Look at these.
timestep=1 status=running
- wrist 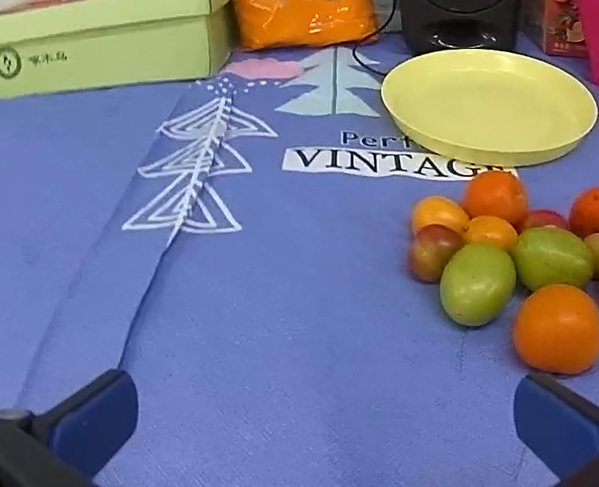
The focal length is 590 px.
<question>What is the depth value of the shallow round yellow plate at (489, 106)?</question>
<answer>0.515 m</answer>
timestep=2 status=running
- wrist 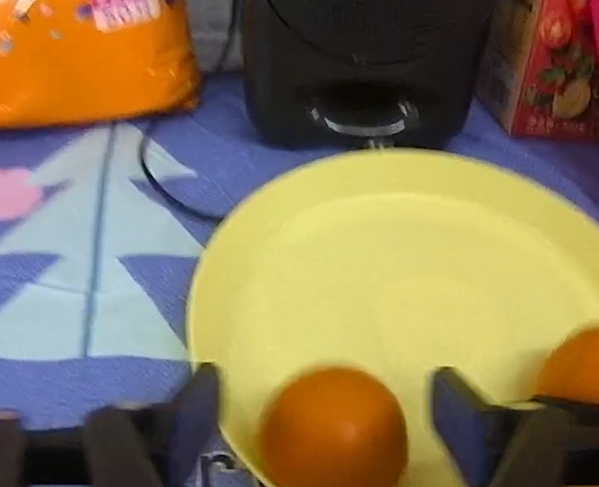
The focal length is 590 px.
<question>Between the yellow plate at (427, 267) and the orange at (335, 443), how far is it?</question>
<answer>0.113 m</answer>
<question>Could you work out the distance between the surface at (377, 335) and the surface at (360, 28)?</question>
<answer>0.152 m</answer>
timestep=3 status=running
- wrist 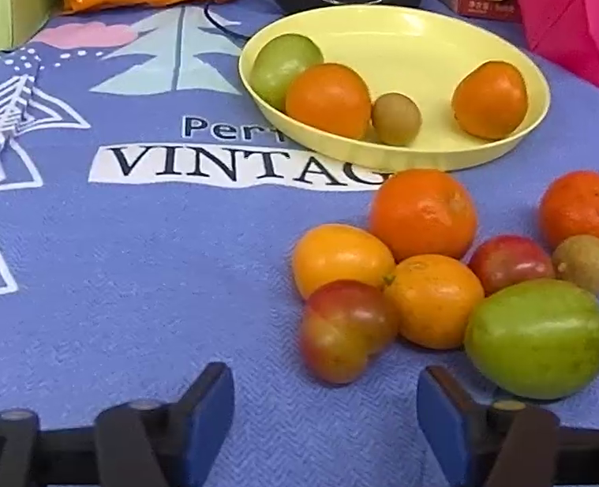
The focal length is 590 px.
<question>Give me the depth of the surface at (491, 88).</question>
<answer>0.305 m</answer>
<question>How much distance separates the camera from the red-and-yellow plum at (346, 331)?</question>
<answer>0.175 m</answer>
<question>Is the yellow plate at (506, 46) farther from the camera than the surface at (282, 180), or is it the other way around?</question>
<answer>the yellow plate at (506, 46)</answer>
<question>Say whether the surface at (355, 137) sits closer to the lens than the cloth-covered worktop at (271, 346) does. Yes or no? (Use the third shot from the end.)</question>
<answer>no</answer>
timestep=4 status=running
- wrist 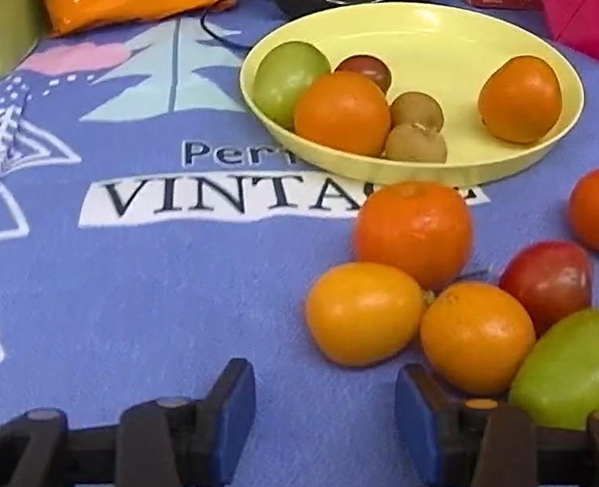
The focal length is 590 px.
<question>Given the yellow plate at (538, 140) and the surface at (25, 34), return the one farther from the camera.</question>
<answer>the surface at (25, 34)</answer>
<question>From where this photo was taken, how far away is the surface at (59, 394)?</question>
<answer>0.160 m</answer>
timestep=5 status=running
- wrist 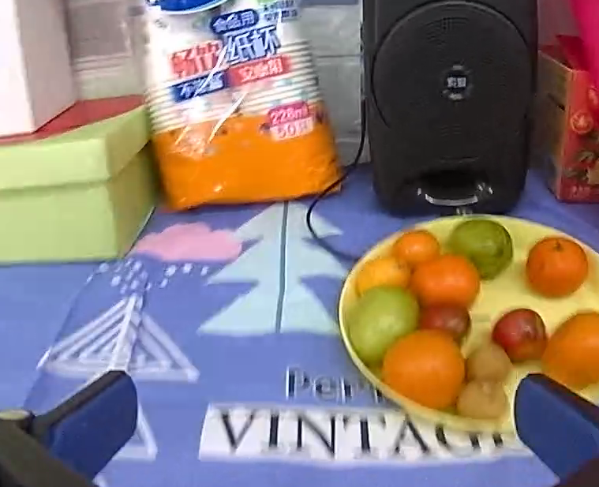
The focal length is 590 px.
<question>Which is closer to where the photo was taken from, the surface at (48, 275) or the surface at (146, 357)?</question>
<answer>the surface at (146, 357)</answer>
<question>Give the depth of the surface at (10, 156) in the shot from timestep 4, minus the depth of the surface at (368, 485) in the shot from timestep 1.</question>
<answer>0.052 m</answer>
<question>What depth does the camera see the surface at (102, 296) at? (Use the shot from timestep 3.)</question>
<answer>0.198 m</answer>
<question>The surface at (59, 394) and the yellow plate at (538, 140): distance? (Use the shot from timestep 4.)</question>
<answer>0.245 m</answer>
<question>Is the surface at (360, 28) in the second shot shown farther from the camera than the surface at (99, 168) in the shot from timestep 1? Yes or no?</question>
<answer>no</answer>
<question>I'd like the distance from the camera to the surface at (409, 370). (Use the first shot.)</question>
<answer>0.284 m</answer>
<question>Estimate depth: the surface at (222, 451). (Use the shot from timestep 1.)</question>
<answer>0.250 m</answer>
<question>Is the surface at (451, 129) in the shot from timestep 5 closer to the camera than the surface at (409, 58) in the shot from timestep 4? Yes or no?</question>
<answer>no</answer>
